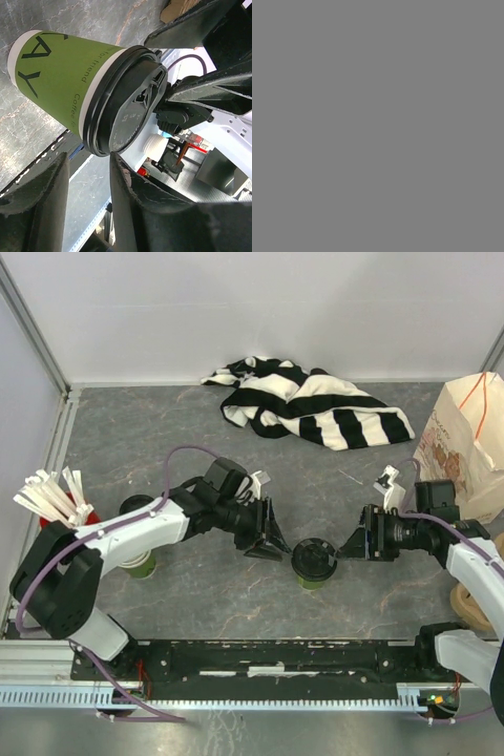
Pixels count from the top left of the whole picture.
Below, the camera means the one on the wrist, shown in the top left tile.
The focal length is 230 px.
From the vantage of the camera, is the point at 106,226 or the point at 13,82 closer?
the point at 13,82

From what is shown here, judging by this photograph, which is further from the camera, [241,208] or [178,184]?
[178,184]

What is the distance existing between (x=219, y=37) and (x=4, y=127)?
0.771 feet

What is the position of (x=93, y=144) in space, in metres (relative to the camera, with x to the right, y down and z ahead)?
(-0.022, 0.012, 0.150)

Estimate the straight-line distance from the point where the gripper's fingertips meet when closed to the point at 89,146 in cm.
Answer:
0.7

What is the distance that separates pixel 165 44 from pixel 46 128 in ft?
0.558

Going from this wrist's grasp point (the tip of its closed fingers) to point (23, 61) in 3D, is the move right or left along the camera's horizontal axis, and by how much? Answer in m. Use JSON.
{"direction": "left", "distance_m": 0.056}

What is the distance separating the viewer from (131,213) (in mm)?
66

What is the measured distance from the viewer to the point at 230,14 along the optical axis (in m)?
0.225

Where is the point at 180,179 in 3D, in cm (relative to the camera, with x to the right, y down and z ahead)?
(96.5, 96.1, 427.3)

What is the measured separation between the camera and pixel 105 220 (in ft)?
2.828

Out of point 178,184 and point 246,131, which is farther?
point 178,184

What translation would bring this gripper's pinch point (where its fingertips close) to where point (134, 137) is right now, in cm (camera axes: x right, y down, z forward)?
(3.2, -0.9, 5.4)

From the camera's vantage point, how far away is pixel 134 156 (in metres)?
0.790

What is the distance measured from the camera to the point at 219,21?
0.227 m

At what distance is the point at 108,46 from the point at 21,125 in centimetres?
14.5

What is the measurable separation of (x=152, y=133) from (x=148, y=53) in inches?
27.22

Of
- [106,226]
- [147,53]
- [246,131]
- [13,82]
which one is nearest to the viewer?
[147,53]

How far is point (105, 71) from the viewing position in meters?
0.134

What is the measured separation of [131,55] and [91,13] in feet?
0.502

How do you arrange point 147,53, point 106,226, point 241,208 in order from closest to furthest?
point 241,208 → point 147,53 → point 106,226

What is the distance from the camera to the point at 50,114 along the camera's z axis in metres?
0.169

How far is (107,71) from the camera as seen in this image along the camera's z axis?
5.28 inches

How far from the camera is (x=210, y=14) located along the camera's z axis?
0.213 m

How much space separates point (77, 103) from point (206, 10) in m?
0.148

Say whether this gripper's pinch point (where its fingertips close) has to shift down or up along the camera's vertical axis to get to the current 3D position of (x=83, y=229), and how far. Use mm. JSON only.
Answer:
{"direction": "down", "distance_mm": 284}

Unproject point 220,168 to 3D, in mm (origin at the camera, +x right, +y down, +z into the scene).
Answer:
(1583, 723, 4145)
